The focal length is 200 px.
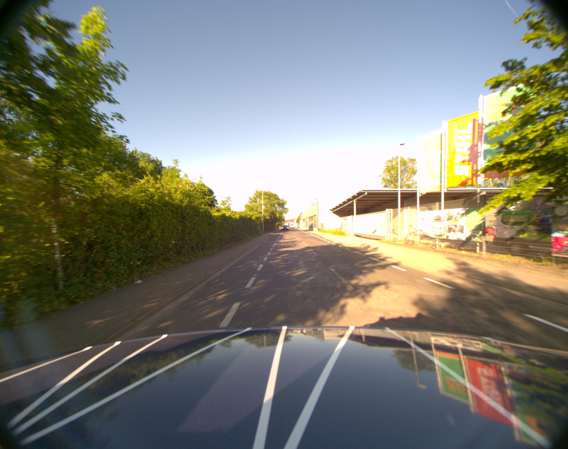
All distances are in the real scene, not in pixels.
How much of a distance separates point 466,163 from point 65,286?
1546 cm

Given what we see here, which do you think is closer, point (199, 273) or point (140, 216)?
point (140, 216)

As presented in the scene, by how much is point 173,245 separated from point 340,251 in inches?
384

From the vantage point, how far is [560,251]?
5.90 meters

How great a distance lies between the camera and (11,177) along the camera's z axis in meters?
3.20

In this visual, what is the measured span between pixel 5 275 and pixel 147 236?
121 inches

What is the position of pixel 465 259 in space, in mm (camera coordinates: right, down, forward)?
(7737, 1394, 8553)

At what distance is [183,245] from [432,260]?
11.4 m

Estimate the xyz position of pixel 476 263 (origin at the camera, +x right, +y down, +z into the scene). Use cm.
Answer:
(768, 146, 799)

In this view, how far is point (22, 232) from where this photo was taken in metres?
3.25

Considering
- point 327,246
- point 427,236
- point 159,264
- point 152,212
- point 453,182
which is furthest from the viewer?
point 327,246

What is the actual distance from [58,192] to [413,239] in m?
15.4

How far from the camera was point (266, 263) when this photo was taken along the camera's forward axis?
9.00 metres

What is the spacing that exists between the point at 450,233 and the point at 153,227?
12856 mm

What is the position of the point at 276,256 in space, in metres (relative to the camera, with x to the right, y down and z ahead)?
(-0.48, 1.60, 10.71)

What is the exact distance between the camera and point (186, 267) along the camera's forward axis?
27.2ft

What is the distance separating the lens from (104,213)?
492 cm

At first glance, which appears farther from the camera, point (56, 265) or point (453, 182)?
point (453, 182)

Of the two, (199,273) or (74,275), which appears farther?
(199,273)

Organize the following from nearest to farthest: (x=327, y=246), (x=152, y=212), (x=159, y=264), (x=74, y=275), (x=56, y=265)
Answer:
(x=56, y=265), (x=74, y=275), (x=152, y=212), (x=159, y=264), (x=327, y=246)

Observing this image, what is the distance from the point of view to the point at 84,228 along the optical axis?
4548 millimetres

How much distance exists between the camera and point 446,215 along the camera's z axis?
10121 mm

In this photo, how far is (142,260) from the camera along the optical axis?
613 cm
